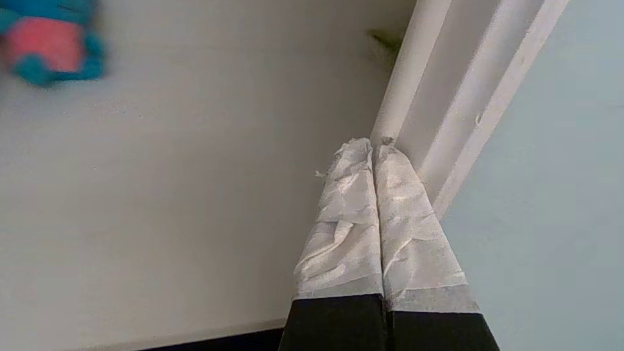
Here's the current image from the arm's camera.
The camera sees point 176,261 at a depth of 42.3 cm.
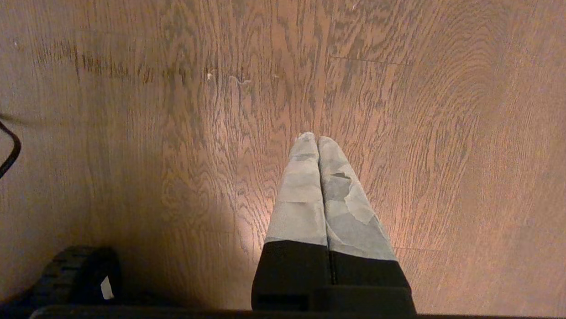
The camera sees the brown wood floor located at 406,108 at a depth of 47.1 cm.
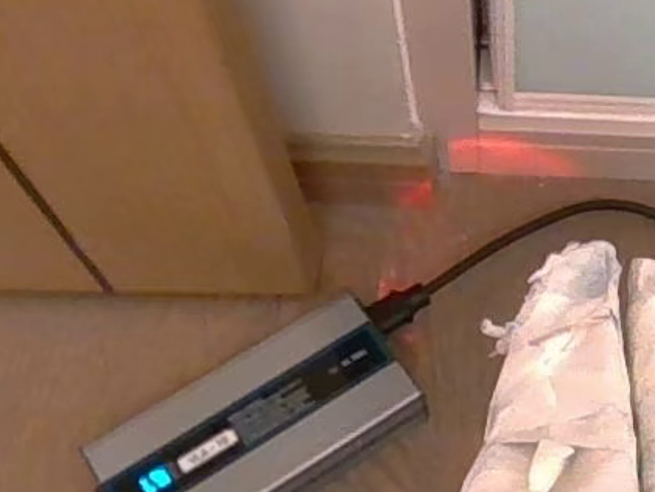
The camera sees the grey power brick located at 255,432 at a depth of 71.6 cm.
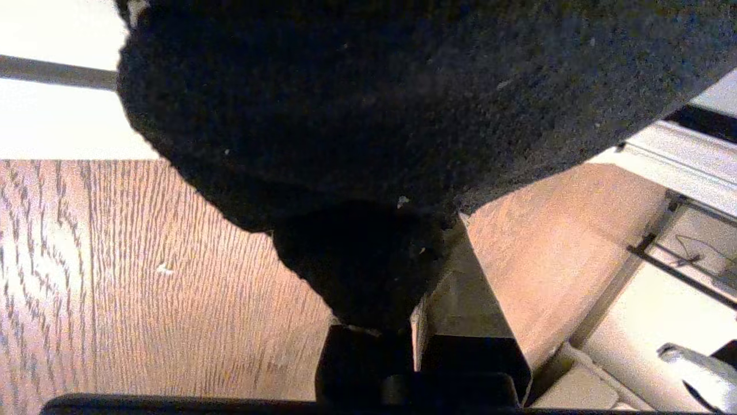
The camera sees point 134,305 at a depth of 26.0 cm.
